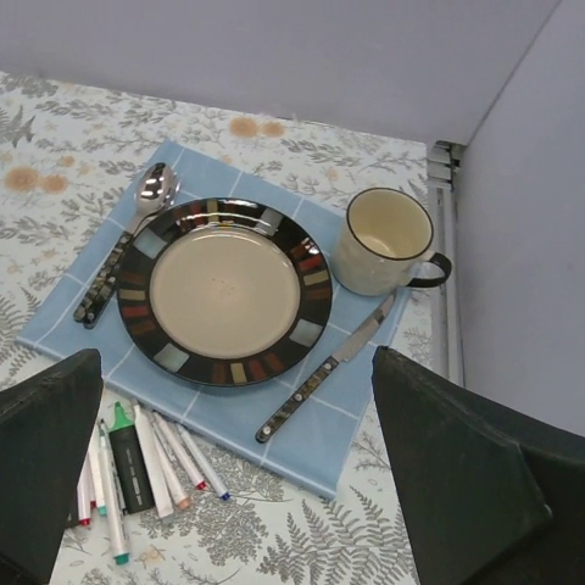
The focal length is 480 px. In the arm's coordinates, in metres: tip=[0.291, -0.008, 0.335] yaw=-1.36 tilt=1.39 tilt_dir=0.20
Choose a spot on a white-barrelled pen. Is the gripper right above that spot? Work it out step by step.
White-barrelled pen: pixel (177, 492)
Where the gripper would land: (214, 496)
Offset right in the picture ≈ -0.033 m
Offset up in the picture ≈ 0.001 m
Picture right, in the arm's axes = (cos(yaw), sin(yaw)) = (cos(-1.36), sin(-1.36)) = (0.209, -0.978)
Picture up, in the arm's axes = (-sin(yaw), cos(yaw)) = (0.978, 0.209)
Move = offset right × picture right + offset up × picture up = -0.033 × (0.209, -0.978) + 0.001 × (0.978, 0.209) = (-0.006, 0.032) m
New position = tip + move = (0.291, -0.008) + (-0.006, 0.032) = (0.285, 0.024) m
Distance to move = √((-0.006)² + 0.032²) = 0.033 m
Lined up (within 0.02 m)? 0.033 ≥ 0.02, so no
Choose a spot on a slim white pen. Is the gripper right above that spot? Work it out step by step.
Slim white pen: pixel (145, 433)
Where the gripper would land: (214, 496)
Offset right in the picture ≈ -0.064 m
Offset up in the picture ≈ 0.049 m
Picture right, in the arm's axes = (cos(yaw), sin(yaw)) = (cos(-1.36), sin(-1.36)) = (0.209, -0.978)
Picture up, in the arm's axes = (-sin(yaw), cos(yaw)) = (0.978, 0.209)
Move = offset right × picture right + offset up × picture up = -0.064 × (0.209, -0.978) + 0.049 × (0.978, 0.209) = (0.035, 0.073) m
New position = tip + move = (0.291, -0.008) + (0.035, 0.073) = (0.326, 0.065) m
Distance to move = √(0.035² + 0.073²) = 0.081 m
Lined up (within 0.02 m)? 0.081 ≥ 0.02, so no
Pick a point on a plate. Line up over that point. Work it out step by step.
Plate: pixel (226, 291)
Where the gripper would land: (214, 496)
Offset right in the picture ≈ 0.005 m
Offset up in the picture ≈ 0.202 m
Picture right, in the arm's axes = (cos(yaw), sin(yaw)) = (cos(-1.36), sin(-1.36)) = (0.209, -0.978)
Picture up, in the arm's axes = (-sin(yaw), cos(yaw)) = (0.978, 0.209)
Move = offset right × picture right + offset up × picture up = 0.005 × (0.209, -0.978) + 0.202 × (0.978, 0.209) = (0.199, 0.037) m
New position = tip + move = (0.291, -0.008) + (0.199, 0.037) = (0.490, 0.029) m
Distance to move = √(0.199² + 0.037²) = 0.202 m
Lined up already (within 0.02 m)? 0.202 ≥ 0.02, so no
